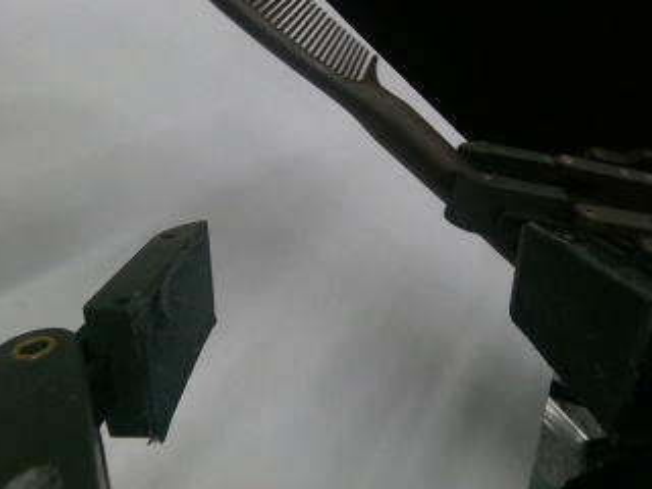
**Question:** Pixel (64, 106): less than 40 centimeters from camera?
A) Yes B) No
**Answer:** A

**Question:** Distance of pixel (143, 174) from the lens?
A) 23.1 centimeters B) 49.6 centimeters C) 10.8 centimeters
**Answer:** A

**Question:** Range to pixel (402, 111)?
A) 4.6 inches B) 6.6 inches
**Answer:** B

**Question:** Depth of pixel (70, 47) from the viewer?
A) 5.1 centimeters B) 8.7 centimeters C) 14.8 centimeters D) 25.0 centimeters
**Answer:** D

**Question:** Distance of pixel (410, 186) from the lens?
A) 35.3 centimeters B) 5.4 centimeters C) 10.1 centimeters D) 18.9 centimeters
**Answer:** A

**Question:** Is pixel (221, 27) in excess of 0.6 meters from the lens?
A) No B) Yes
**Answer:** A

